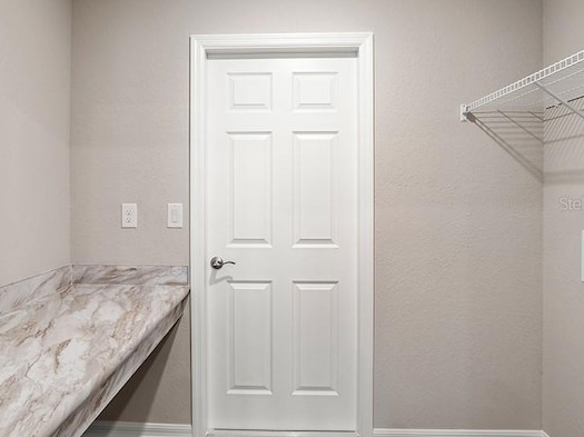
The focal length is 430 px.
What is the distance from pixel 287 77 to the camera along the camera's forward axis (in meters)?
2.24

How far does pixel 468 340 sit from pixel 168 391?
156 cm

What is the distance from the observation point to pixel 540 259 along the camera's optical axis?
2223mm

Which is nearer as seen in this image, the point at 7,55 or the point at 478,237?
the point at 7,55

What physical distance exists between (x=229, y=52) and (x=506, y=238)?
171 cm

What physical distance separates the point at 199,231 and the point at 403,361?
1.24m

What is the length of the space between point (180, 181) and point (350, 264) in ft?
3.24

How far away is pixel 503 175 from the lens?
2.20 metres

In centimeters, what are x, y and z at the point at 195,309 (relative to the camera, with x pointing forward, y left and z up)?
(224, 50, -47)

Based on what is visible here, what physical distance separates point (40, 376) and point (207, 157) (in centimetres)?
134

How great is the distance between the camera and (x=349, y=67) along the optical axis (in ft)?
7.34

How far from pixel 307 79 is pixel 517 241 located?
53.3 inches

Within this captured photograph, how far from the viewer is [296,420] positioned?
7.65 feet

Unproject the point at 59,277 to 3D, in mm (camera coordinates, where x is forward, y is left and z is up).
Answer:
(2129, 1162, -294)

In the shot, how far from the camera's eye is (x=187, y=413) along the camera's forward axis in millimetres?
2263

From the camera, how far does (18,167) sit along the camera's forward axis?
1.81 meters

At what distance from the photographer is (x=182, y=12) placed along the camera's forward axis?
7.11ft

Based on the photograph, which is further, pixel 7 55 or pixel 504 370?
pixel 504 370

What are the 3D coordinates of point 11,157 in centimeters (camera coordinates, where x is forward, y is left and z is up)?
(176, 118, 26)

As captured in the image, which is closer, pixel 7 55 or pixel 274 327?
pixel 7 55

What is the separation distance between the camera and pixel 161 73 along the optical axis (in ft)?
7.15
